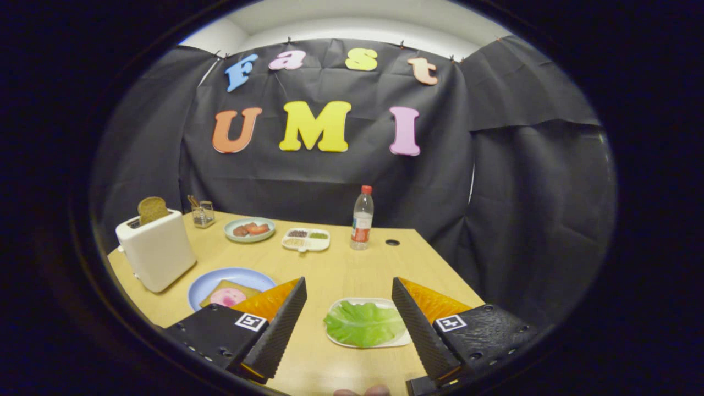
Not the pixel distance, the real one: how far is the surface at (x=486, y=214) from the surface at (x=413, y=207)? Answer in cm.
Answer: Best guess: 39.9 cm.
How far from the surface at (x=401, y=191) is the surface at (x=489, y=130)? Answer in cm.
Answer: About 62.9 cm, straight-line.
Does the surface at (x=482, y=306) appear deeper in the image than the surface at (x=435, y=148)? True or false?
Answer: False
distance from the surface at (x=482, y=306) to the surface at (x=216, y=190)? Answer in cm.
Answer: Estimated: 111.1 cm.
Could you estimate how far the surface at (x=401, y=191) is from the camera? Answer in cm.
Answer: Somewhere near 88.2 cm.
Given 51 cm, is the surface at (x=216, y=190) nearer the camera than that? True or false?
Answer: False
